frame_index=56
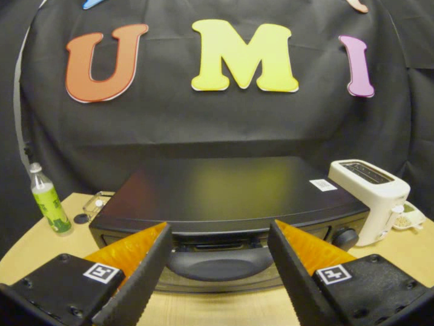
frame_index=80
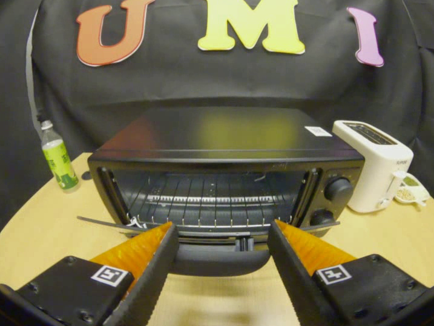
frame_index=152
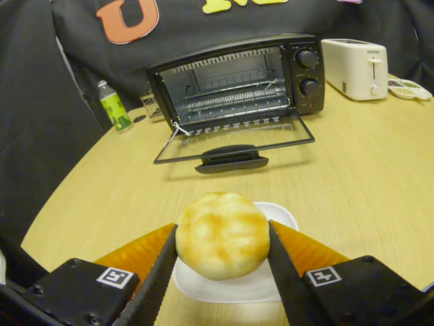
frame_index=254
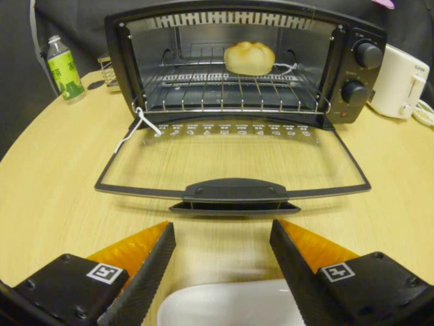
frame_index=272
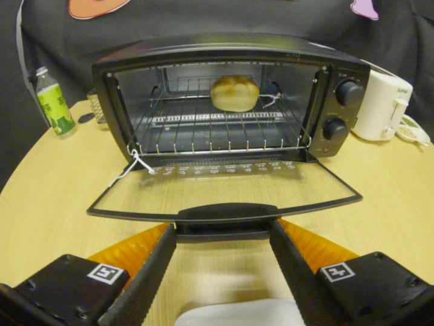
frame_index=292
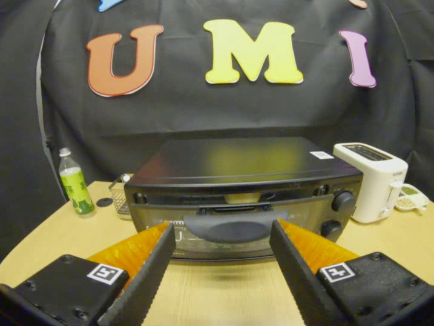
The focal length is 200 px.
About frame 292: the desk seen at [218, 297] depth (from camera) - 23.1 cm
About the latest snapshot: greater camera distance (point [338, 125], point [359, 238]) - point [338, 125]
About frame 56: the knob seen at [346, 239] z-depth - 18.2 cm
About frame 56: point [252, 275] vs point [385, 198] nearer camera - point [252, 275]
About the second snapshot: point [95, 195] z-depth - 40.0 cm
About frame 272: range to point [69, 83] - 50.6 cm
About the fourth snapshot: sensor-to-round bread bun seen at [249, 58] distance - 21.9 cm
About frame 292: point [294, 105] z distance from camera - 60.9 cm
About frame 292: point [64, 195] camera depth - 67.9 cm
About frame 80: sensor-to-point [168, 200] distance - 33.8 cm
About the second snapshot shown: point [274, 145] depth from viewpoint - 21.6 cm
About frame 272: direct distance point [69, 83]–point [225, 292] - 79.1 cm
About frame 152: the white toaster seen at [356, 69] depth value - 30.5 cm
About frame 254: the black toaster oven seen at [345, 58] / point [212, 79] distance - 20.3 cm
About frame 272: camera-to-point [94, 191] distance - 26.1 cm
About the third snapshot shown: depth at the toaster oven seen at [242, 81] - 51.2 cm
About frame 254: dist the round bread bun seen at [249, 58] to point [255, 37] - 17.9 cm
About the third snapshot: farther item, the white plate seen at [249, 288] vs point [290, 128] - point [290, 128]
